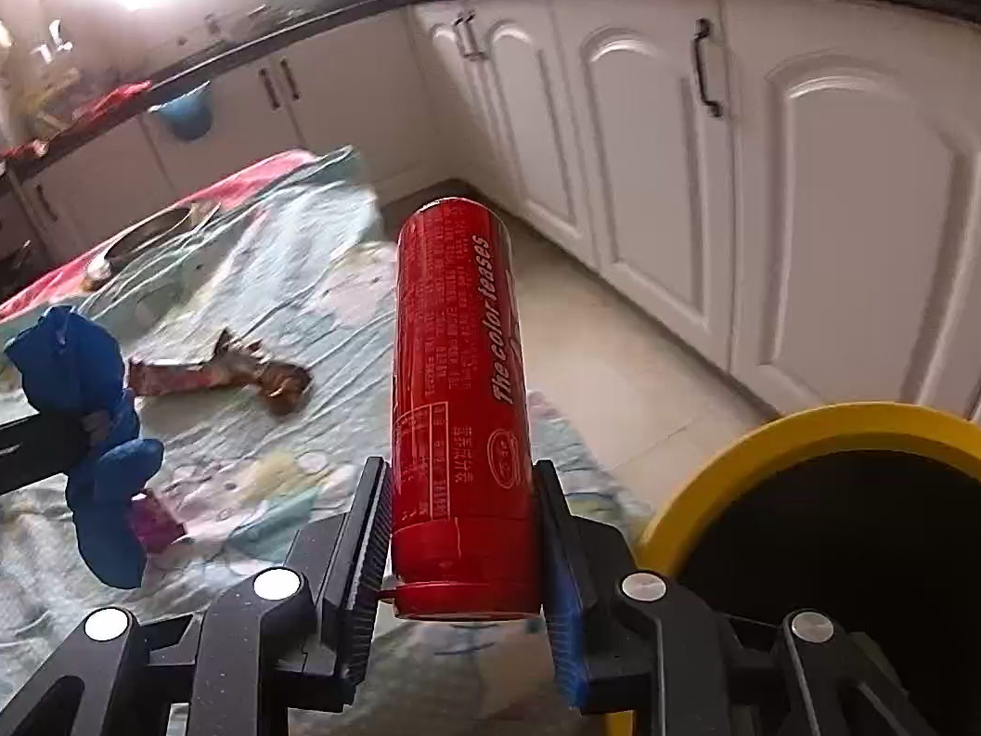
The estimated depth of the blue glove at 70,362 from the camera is 5.5 in.
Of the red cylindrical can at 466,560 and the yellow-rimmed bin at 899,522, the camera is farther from the yellow-rimmed bin.
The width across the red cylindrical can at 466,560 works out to 1.0 in.
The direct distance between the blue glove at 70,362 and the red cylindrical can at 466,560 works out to 5.1 in.
